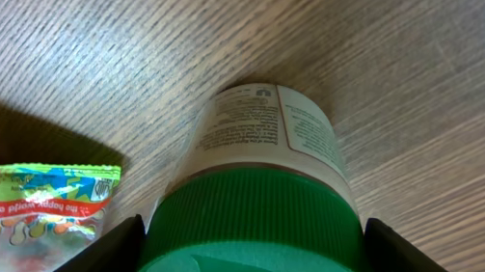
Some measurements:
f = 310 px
Input: distance left right from fingers to the small packet at pixel 27,207?
Output: Left 0.114m
Input: Is the small packet at pixel 27,207 still farther away than 0.02m along the line the tool tip is pointing? (yes/no)
Output: Yes
